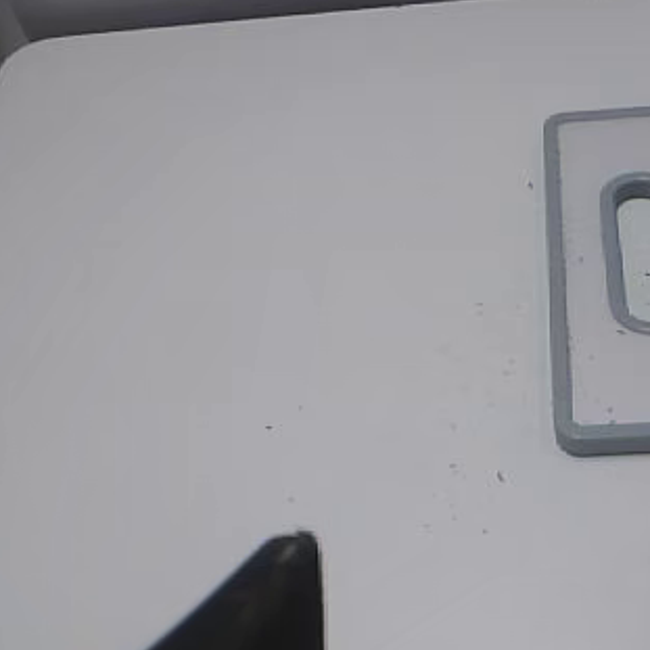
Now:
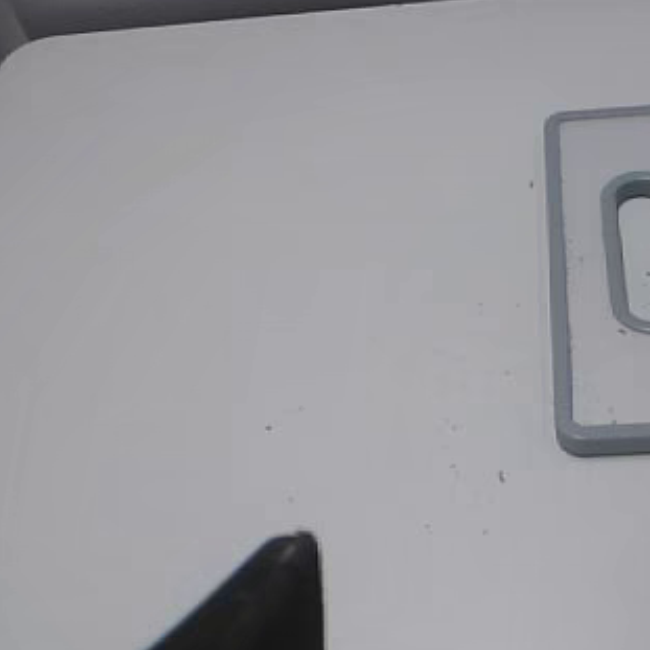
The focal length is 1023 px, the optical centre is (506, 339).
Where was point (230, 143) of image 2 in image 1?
[230, 144]
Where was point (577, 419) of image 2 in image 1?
[576, 418]
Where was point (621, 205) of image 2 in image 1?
[620, 206]
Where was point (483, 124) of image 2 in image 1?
[482, 125]
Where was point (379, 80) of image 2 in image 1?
[378, 81]
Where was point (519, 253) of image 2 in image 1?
[518, 254]
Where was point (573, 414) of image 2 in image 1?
[572, 414]
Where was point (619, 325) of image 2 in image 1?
[618, 325]
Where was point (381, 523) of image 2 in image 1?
[381, 523]
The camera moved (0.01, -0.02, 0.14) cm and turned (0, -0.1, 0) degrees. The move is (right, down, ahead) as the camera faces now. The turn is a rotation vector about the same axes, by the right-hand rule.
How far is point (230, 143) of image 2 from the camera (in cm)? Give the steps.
In image 1: (230, 144)
Lens distortion: small
Corrected for the turn = (230, 144) rotated by (0, 0.1, 0) degrees = (232, 144)
Disparity in x = 232 - 230 = 2 px, too small to triangulate
Depth ≈ 59.3 cm
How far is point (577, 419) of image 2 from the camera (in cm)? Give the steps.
In image 1: (576, 418)
Lens distortion: small
Corrected for the turn = (576, 418) rotated by (0, 0.1, 0) degrees = (578, 418)
Disparity in x = 578 - 577 = 1 px, too small to triangulate
Depth ≈ 43.2 cm
